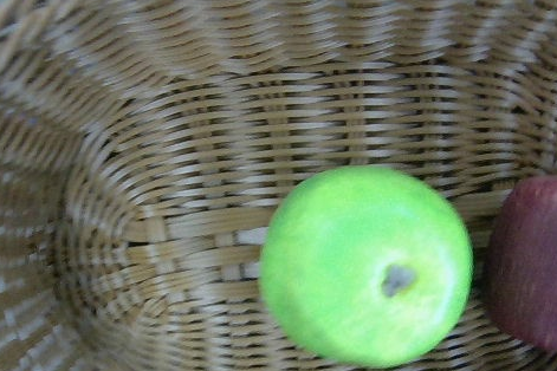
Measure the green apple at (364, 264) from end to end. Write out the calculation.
Actual span ≈ 7.5 cm
Edges: (266, 236), (467, 294)
Span in the image = √((467 − 266)² + (294 − 236)²) = 209 px
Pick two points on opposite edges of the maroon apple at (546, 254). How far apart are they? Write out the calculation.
Actual span ≈ 6.5 cm
Edges: (546, 176), (546, 349)
Span in the image = 349 − 176 = 173 px
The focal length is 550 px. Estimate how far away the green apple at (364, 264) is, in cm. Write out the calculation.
Depth = focal length × actual span ÷ span in the image = 550 × 7.5 ÷ 209 = 19.7 cm
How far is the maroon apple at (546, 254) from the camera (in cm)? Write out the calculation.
Depth = focal length × actual span ÷ span in the image = 550 × 6.5 ÷ 173 = 20.7 cm
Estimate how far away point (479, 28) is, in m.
0.227
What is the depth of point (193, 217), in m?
0.257
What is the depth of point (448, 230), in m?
0.188
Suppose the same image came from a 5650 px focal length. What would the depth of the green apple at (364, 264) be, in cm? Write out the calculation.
Depth = focal length × actual span ÷ span in the image = 5650 × 7.5 ÷ 209 = 202.8 cm
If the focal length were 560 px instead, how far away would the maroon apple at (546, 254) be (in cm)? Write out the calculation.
Depth = focal length × actual span ÷ span in the image = 560 × 6.5 ÷ 173 = 21.0 cm
